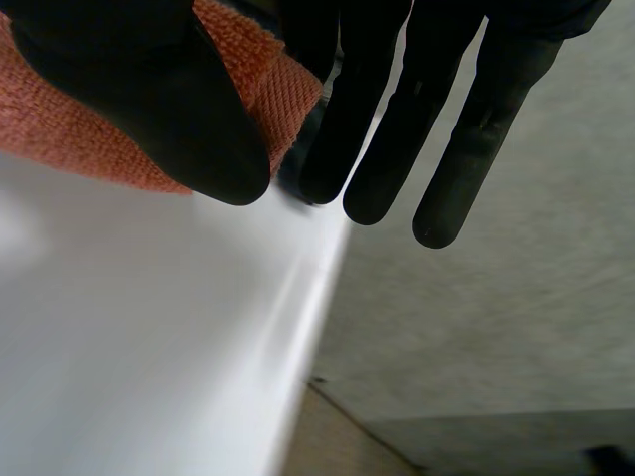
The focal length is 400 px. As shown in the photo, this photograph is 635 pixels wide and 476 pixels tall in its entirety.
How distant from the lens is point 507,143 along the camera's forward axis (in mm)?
660

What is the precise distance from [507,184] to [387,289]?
0.347m

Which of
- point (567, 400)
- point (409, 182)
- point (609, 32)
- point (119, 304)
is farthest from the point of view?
point (567, 400)

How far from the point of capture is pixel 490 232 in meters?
0.763

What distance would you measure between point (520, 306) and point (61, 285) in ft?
2.895

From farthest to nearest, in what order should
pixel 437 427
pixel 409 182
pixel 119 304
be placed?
pixel 437 427 → pixel 409 182 → pixel 119 304

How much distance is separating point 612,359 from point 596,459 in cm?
41.0

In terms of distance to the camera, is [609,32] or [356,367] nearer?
[609,32]

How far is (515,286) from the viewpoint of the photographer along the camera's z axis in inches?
32.15

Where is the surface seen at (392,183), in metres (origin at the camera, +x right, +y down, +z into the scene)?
(0.026, -0.019, 0.136)

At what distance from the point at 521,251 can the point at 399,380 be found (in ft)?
1.713

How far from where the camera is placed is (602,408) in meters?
0.957

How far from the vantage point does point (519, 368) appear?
0.948m

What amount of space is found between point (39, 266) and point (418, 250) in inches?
29.30

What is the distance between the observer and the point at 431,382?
1064mm

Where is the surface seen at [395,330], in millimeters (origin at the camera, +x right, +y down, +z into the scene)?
(193, 229, 982)

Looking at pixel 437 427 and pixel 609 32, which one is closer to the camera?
pixel 609 32

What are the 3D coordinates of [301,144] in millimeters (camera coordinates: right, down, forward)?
(-10, -62, 263)

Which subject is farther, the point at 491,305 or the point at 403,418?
the point at 403,418

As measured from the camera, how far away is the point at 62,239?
6.33 inches

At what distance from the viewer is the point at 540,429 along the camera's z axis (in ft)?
3.489

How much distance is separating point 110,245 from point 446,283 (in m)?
0.782

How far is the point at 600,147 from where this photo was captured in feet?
2.066
